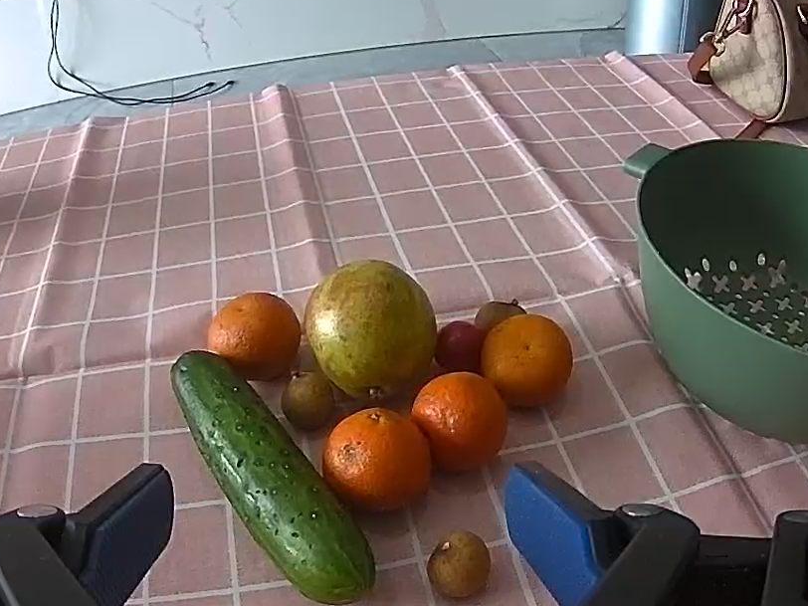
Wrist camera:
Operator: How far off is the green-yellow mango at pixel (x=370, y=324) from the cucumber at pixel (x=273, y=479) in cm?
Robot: 8.2 cm
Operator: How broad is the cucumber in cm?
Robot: 3.7 cm
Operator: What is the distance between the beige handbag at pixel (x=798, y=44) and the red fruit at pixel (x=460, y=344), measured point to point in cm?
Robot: 43.0 cm
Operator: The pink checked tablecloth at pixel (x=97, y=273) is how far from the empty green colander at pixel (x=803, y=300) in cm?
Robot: 44.2 cm
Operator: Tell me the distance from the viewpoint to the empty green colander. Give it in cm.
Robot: 38.5 cm
